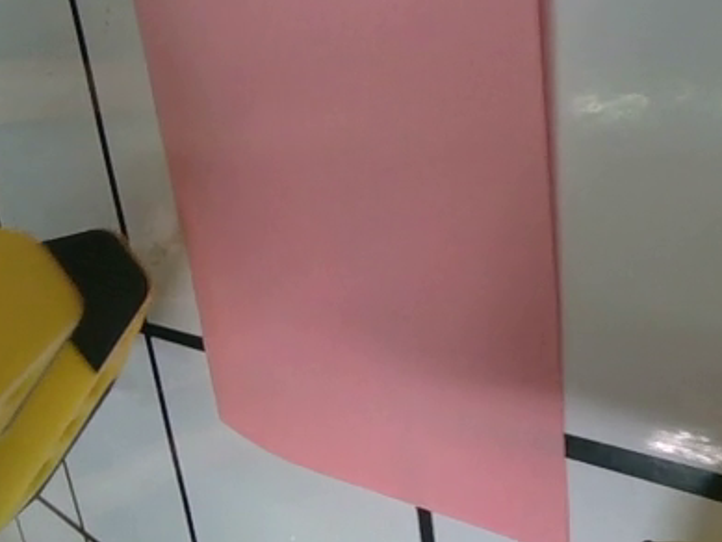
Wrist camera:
<question>For this image, determine the depth of the spot at pixel (440,292). No need to be exact.</question>
<answer>115 millimetres.</answer>
<question>Seen from the camera, which is farther off, the spot at pixel (147,487) or the spot at pixel (437,49)?</question>
<answer>The spot at pixel (147,487).</answer>
<question>Please estimate how far the spot at pixel (147,487) lies from the spot at pixel (440,292). No need to be exact.</question>
<answer>156 millimetres.</answer>
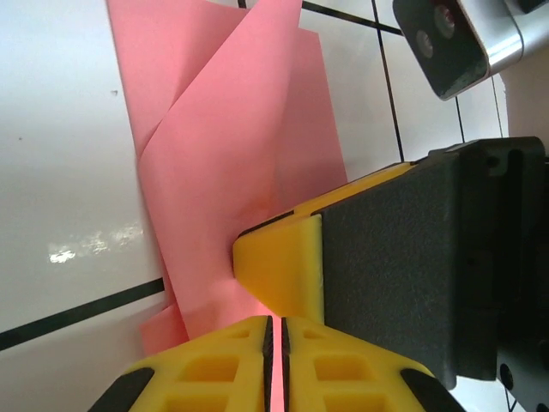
<question>For this image, determine the depth of the spot at pixel (92,309). No need to be exact.</question>
<answer>89 millimetres.</answer>
<question>Please estimate how far the spot at pixel (27,295) lies from the spot at pixel (18,57). No need to be exact.</question>
<answer>58 millimetres.</answer>
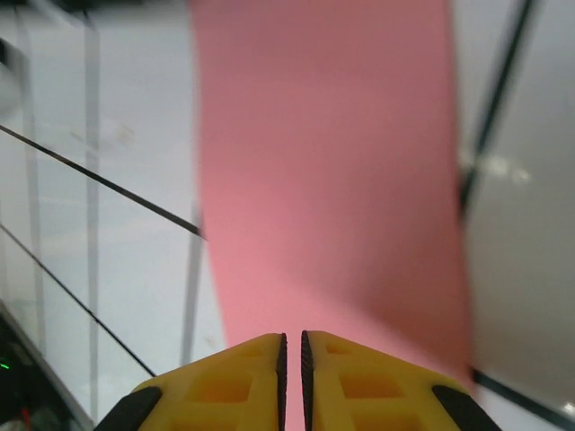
<question>For this image, determine the depth of the spot at pixel (467,169). No need to be exact.</question>
<answer>88 millimetres.</answer>
<question>Please estimate how far the spot at pixel (467,169) lies from the spot at pixel (541,21). No need to be exact.</question>
<answer>34 millimetres.</answer>
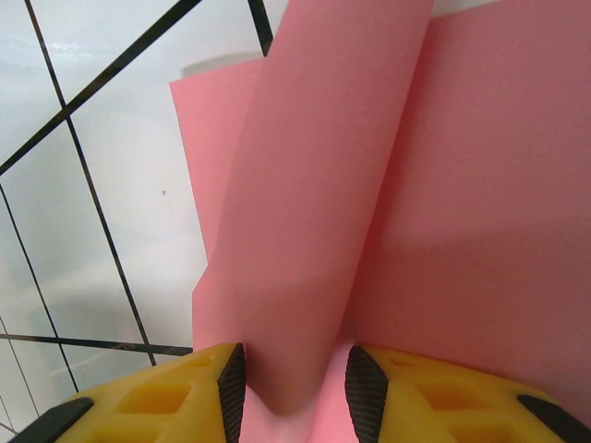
<question>For this image, determine the depth of the spot at pixel (61,214). No need to be exact.</question>
<answer>148 millimetres.</answer>
<question>Please estimate how far the spot at pixel (425,135) lies from the spot at pixel (192,228). No need to be exact.</question>
<answer>67 millimetres.</answer>
